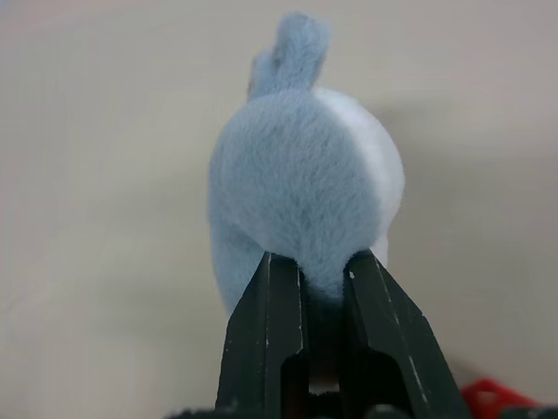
- Camera distance of pixel 352,126? (in inches)
- 3.0 inches
- If you measured straight from pixel 249,315 to the grey-blue plush charm at 298,198 with a ruler, what would you get? (in inches)
- 1.0 inches
- In this picture, how far from the camera is the grey-blue plush charm at 298,198? (in inches)
- 2.9 inches
- Depth estimate for pixel 306,106, please. (in inches)
- 3.1 inches
- Camera distance of pixel 239,145? (in inches)
- 3.2 inches
- Please give distance of pixel 306,106 from pixel 287,226. (in inches)
- 1.0 inches
- What is the distance between the camera and pixel 363,278? (in inches)
- 2.8 inches
- Compute the depth of pixel 249,315 in camera coordinates. (in inches)
- 2.6 inches
